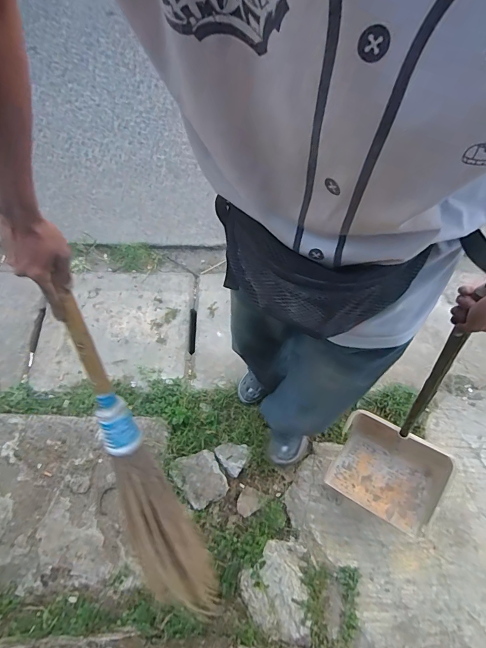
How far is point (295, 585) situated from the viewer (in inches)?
37.29

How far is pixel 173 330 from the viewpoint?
1420mm

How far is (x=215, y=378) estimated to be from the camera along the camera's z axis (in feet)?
4.39

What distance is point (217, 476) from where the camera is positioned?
3.728 feet

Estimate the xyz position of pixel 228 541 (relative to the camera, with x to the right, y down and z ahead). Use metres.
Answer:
(-0.041, 0.615, 1.037)

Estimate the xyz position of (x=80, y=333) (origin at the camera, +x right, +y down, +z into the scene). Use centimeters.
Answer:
(-26.9, 1.6, 60.9)

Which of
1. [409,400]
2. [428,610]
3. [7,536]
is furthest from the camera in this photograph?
[409,400]

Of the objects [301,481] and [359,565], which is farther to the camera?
[301,481]

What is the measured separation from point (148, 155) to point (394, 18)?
5.944 feet

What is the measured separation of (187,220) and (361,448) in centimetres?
113.7

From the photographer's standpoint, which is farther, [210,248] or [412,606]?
[210,248]

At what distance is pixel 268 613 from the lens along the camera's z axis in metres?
0.91

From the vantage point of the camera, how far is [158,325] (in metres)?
1.42

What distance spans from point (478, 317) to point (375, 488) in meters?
0.65

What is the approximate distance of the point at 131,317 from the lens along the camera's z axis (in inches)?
56.31

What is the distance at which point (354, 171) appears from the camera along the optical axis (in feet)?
0.78

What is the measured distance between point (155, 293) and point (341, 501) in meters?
1.00

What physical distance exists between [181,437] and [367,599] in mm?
668

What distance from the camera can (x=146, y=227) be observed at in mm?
1582

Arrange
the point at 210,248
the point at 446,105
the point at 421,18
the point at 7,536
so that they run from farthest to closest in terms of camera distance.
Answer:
1. the point at 210,248
2. the point at 7,536
3. the point at 446,105
4. the point at 421,18

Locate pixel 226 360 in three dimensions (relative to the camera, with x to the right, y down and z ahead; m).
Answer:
(-0.063, 0.134, 1.368)

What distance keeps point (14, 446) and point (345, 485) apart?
102.2 cm

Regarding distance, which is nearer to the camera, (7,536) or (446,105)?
(446,105)
